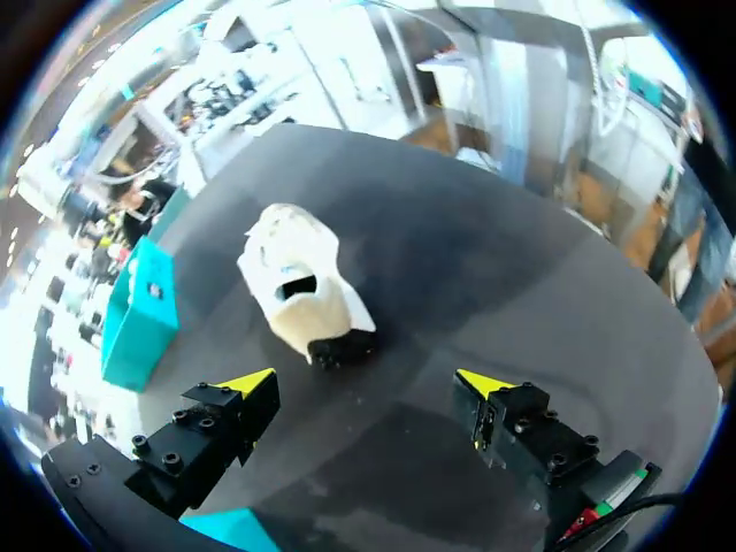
Measured in 3D, the distance from the surface at (244, 307) to the surface at (294, 160) is 41 cm.
In this photo, of the surface at (415, 326) and the surface at (294, 160), the more distant one is the surface at (294, 160).
The camera is separated from the surface at (244, 307) by 38 cm.
The camera sees the surface at (473, 454) at a depth of 18 cm.
